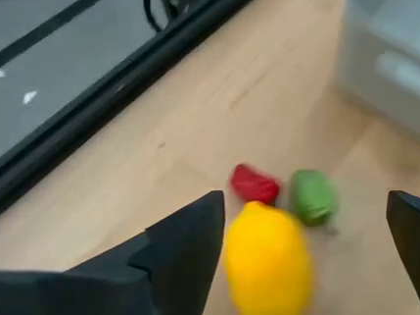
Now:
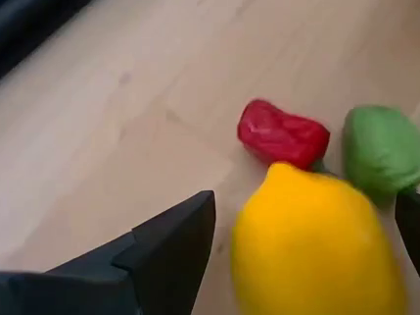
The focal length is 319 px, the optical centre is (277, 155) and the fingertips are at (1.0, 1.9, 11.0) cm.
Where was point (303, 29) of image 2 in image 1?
[271, 118]
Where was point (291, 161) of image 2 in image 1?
[258, 200]
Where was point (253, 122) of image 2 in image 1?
[238, 177]
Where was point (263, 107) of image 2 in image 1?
[244, 169]
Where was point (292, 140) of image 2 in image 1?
[259, 189]
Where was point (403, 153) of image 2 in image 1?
[319, 199]
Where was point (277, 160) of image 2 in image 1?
[250, 200]
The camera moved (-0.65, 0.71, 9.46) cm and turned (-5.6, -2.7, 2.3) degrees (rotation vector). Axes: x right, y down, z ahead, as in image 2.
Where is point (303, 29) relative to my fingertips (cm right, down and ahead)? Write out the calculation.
Same point in image 1: (271, 118)
Lens distortion: small
Corrected for the turn = (271, 118) rotated by (5.6, 2.7, -2.3) degrees = (284, 86)
Shift in y = 86 − 29 = 57 px
Pixels from centre = 86 − 155 = -69 px
Depth = (focal length × move down − pixels from centre × move ahead) ÷ shift = (319 × 0.71 − (-69) × 9.46) ÷ 57 = (226.49 − (-652.74)) ÷ 57 = 879.23 ÷ 57 = 15.4 cm
Right of the camera = (x − centre x) × depth ÷ focal length = (303 − 277) × 15.4 ÷ 319 = 1.3 cm
Down from the camera = (y − centre y) × depth ÷ focal length = (29 − 155) × 15.4 ÷ 319 = -6.1 cm
From the fingertips = (right, down, depth) − fingertips = (1.3, -6.1, 15.4) − (1.0, 1.9, 11.0) = (0.3, -8.0, 4.4) cm
Between the fingers? no
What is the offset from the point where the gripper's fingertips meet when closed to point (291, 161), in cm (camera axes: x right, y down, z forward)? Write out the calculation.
Same point in image 1: (258, 200)
Lens distortion: small
Corrected for the turn = (258, 200) rotated by (5.6, 2.7, -2.3) degrees = (274, 169)
Shift in x = 274 − 291 = -17 px
Pixels from centre = 274 − 277 = -3 px
Depth = (focal length × move right − pixels from centre × move ahead) ÷ shift = (319 × (-0.65) − (-3) × 9.46) ÷ (-17) = (-207.35 − (-28.38)) ÷ (-17) = -178.97 ÷ (-17) = 10.5 cm
Right of the camera = (x − centre x) × depth ÷ focal length = (291 − 277) × 10.5 ÷ 319 = 0.5 cm
Down from the camera = (y − centre y) × depth ÷ focal length = (161 − 155) × 10.5 ÷ 319 = 0.2 cm
From the fingertips = (right, down, depth) − fingertips = (0.5, 0.2, 10.5) − (1.0, 1.9, 11.0) = (-0.5, -1.7, -0.5) cm
Between the fingers? maybe
